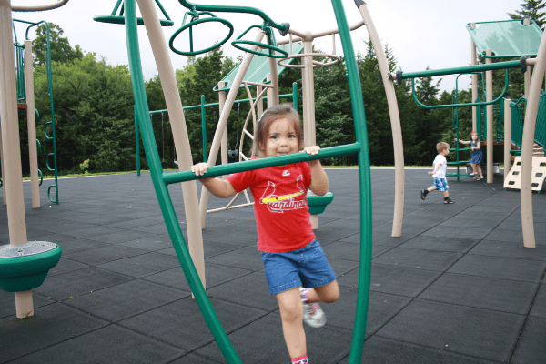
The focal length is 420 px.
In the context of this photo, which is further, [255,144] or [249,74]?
[249,74]

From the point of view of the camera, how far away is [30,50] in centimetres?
707

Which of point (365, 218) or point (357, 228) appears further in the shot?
point (357, 228)

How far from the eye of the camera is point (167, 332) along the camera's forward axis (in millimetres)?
2150

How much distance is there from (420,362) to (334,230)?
9.59 feet

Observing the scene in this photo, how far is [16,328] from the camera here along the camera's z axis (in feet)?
7.33

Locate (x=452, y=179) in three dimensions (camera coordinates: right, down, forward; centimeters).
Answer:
(472, -6, 1112)

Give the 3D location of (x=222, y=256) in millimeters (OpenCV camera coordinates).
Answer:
(-439, 644, 3674)

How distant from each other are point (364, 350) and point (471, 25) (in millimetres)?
10652

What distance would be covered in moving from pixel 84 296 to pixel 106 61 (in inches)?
1675

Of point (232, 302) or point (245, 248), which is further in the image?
point (245, 248)

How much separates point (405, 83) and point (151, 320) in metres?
41.9

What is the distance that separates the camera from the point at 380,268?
3.16 meters

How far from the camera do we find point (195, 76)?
33281 mm

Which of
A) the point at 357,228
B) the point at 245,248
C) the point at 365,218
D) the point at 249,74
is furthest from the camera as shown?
the point at 249,74

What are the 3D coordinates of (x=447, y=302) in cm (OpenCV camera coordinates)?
(101, 70, 245)

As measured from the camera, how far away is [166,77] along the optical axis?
225 centimetres

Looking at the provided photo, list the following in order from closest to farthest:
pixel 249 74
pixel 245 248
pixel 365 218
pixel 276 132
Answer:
pixel 365 218 → pixel 276 132 → pixel 245 248 → pixel 249 74

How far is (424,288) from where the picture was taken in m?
2.70

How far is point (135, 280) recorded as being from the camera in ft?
9.96

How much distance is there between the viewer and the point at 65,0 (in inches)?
107

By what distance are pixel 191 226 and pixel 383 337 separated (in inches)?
46.6

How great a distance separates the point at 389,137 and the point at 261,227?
34.4 meters
